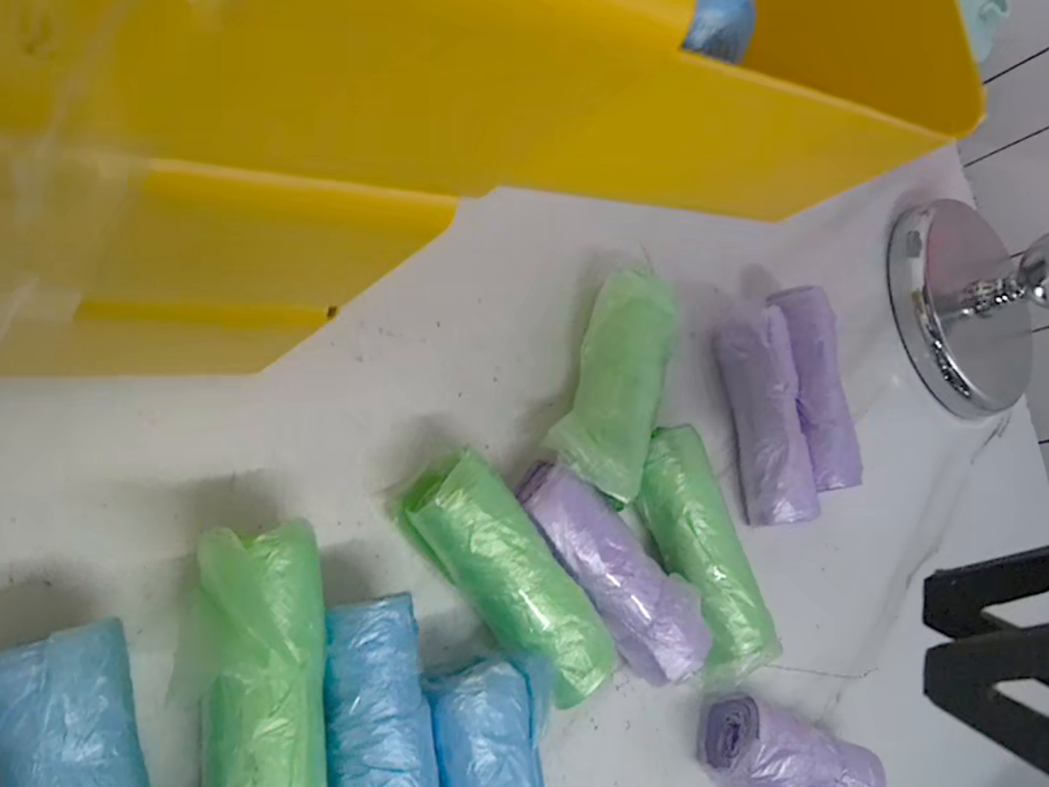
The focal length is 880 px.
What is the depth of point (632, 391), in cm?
38.9
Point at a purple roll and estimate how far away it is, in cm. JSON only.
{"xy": [643, 601], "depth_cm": 37.1}
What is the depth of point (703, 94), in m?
0.178
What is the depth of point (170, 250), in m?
0.196
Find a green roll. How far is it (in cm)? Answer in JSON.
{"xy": [460, 514], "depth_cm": 32.9}
